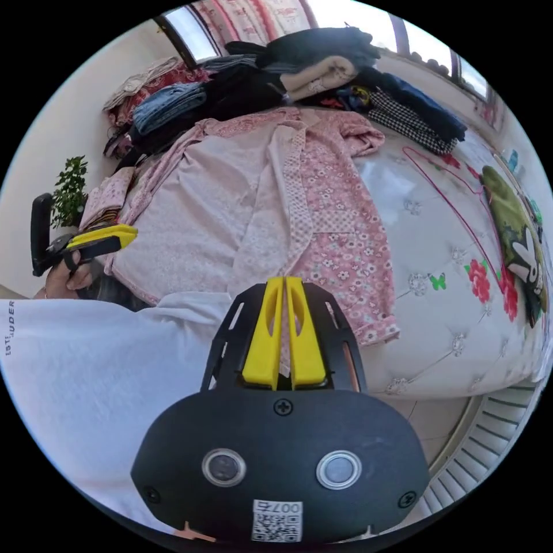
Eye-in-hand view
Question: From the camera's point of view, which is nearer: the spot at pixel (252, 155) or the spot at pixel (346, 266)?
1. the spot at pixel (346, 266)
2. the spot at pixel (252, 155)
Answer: 1

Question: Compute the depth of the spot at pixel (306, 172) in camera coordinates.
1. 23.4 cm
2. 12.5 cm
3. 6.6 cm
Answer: 1

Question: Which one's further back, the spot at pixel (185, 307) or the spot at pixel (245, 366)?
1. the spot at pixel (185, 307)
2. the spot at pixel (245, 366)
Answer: 1

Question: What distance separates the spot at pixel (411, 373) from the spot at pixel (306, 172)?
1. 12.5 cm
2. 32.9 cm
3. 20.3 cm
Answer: 2

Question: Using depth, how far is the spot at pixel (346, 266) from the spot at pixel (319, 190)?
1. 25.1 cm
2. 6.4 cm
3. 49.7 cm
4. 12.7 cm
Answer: 4

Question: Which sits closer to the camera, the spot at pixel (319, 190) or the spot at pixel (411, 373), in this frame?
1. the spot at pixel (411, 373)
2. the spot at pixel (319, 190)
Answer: 1

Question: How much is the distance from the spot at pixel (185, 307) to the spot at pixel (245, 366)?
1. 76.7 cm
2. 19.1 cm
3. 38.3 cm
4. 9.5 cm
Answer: 2

